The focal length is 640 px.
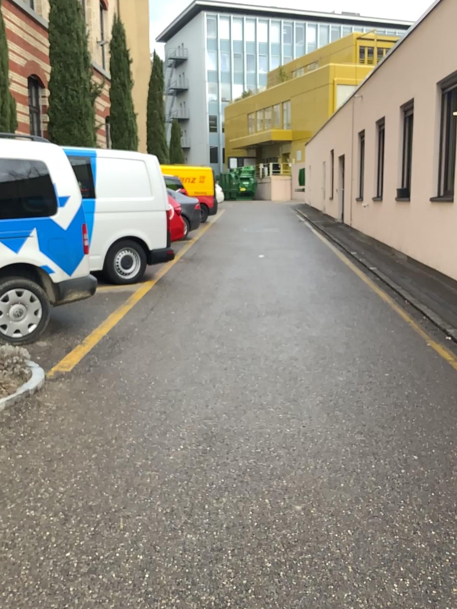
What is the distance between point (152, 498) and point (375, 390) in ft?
6.71

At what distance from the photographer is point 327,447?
3684 millimetres

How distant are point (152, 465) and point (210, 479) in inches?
13.9

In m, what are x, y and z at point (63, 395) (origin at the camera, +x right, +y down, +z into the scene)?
(-1.15, 0.64, 4.53)

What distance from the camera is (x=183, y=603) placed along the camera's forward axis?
2.38 metres

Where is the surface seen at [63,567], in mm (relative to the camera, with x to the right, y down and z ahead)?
(-653, 1039, 2576)

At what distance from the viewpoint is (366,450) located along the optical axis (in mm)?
3650

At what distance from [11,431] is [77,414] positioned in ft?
1.48

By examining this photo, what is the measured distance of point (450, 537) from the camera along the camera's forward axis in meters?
2.80

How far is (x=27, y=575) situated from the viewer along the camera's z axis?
2.52 meters

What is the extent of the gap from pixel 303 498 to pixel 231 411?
1195 mm

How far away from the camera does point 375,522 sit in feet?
9.55

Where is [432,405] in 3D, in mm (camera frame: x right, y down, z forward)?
(1385, 685, 4324)

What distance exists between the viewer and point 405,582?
98.1 inches

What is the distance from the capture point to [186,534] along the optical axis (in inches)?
111

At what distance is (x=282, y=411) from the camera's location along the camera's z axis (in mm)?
4220
